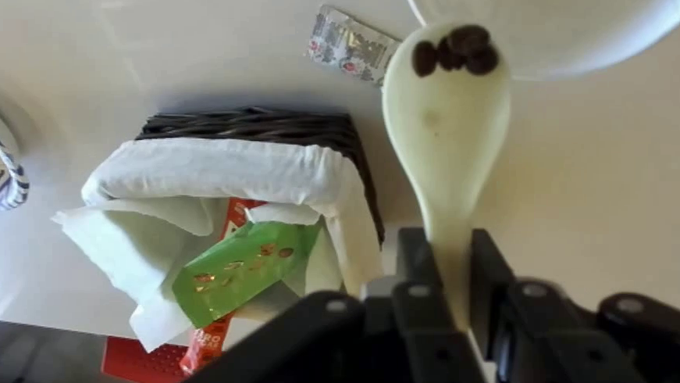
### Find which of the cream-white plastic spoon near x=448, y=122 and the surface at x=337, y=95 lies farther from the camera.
surface at x=337, y=95

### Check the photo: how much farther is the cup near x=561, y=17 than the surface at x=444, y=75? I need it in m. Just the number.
0.042

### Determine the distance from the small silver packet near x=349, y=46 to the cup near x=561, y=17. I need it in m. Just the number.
0.157

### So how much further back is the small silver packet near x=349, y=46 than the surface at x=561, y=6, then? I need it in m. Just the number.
0.135

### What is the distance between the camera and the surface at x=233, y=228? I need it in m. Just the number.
0.374

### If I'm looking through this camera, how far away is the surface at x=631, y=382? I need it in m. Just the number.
0.090

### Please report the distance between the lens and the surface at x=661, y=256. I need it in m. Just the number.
0.395

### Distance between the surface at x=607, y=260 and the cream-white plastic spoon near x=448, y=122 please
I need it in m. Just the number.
0.310

